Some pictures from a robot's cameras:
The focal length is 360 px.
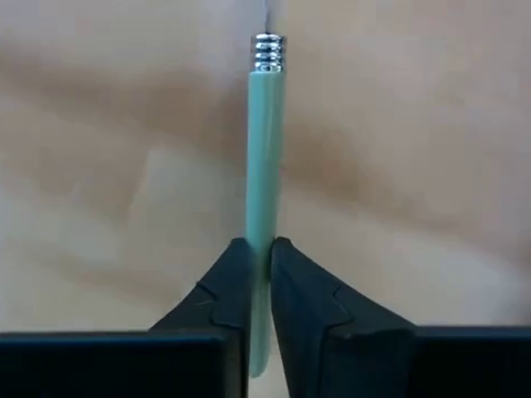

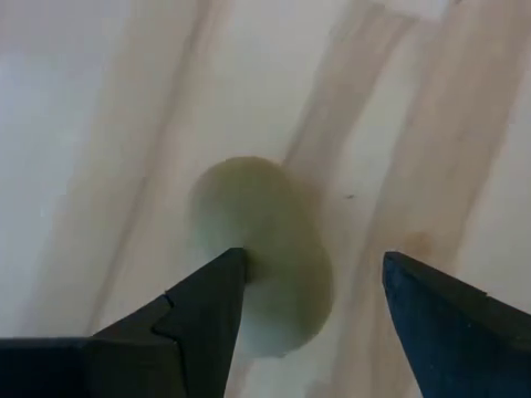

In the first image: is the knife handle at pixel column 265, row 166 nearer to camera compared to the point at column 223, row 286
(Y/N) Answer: N
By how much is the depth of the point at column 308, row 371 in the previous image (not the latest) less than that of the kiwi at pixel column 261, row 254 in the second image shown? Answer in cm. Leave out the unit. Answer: 3.6
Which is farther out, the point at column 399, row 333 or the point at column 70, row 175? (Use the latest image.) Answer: point at column 70, row 175
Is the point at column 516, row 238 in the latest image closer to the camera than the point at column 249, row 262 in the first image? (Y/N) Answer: N
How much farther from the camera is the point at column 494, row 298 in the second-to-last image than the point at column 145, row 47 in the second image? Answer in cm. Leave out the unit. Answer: 2.3
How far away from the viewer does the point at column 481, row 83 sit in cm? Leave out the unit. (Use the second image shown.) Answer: 11.9
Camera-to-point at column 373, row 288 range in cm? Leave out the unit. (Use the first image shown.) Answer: 14.0
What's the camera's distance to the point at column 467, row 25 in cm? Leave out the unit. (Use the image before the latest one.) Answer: 11.6
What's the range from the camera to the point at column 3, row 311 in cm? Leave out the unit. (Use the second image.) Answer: 14.2
